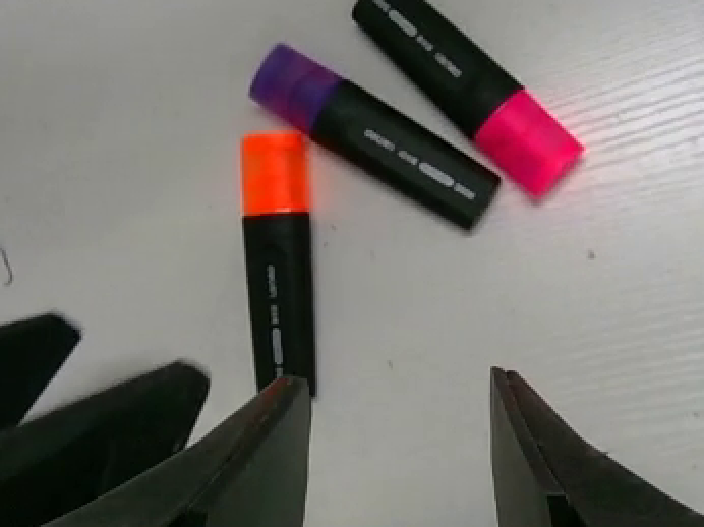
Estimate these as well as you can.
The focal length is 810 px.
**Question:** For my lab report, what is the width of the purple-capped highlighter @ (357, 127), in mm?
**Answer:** Approx. 25 mm

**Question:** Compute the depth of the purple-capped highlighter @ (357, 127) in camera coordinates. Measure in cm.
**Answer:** Approx. 30.4 cm

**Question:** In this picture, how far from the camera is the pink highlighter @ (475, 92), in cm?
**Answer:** Approx. 29.5 cm

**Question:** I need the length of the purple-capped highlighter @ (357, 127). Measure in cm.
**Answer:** Approx. 10.4 cm

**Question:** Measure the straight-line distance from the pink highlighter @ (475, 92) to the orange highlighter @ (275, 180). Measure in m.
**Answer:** Approx. 0.083 m

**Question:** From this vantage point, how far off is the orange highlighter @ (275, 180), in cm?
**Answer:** Approx. 31.1 cm

